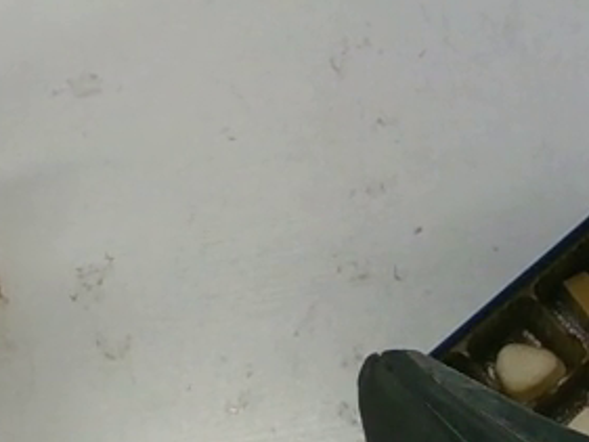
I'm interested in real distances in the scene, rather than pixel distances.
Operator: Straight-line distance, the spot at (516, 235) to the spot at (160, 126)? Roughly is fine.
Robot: 23 cm.
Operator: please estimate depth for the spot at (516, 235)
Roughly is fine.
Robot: 54 cm.
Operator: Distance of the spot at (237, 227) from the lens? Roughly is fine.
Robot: 57 cm.
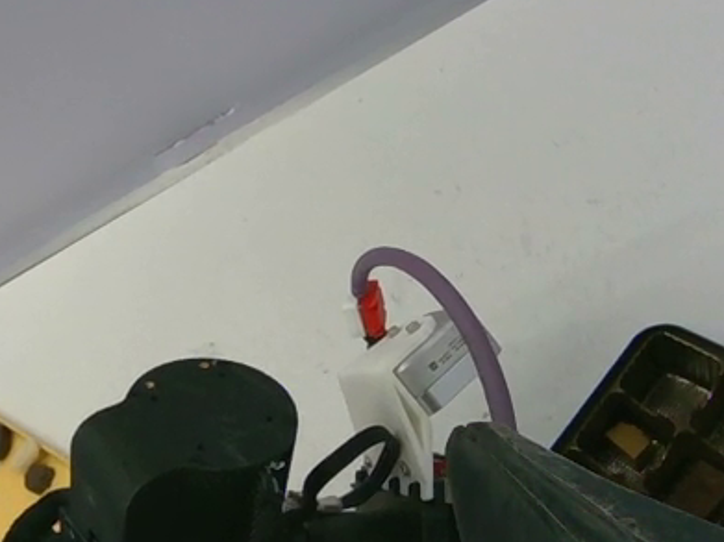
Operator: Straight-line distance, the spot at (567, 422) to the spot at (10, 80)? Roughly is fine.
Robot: 55 cm.
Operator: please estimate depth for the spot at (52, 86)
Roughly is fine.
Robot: 73 cm.
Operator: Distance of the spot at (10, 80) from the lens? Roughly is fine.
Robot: 71 cm.
